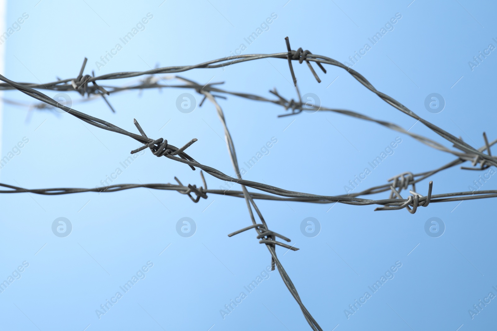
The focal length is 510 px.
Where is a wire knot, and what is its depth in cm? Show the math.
Position in the image: (266, 236)
Endpoints: (230, 233), (298, 248)
Apparent size = √((298 − 230)² + (248 − 233)²) = 70 px
Actual size ≈ 3.8 cm
Depth = focal length × actual size / apparent size = 510 × 3.8 / 70 = 27.7 cm
